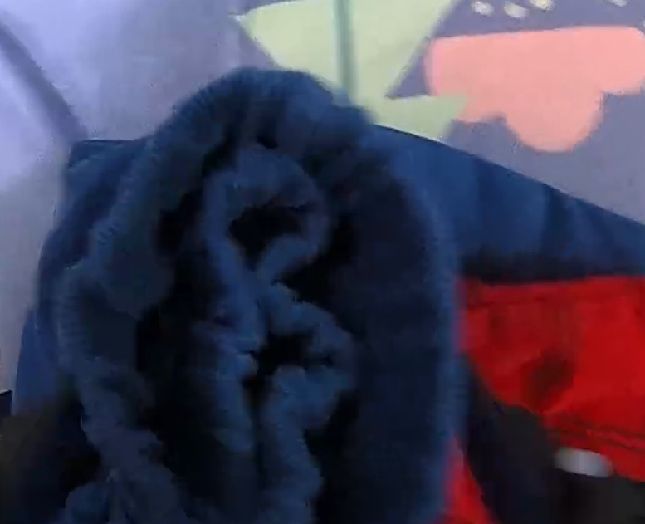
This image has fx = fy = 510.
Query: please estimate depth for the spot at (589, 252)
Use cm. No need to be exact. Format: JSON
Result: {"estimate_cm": 14}
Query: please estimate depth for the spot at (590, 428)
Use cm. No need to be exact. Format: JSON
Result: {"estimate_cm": 13}
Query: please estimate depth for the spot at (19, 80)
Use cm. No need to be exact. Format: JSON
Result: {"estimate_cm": 26}
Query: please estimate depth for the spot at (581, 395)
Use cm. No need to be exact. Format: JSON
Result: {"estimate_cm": 13}
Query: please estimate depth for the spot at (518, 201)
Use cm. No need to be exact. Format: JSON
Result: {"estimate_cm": 15}
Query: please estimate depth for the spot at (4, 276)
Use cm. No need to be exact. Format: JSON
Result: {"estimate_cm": 24}
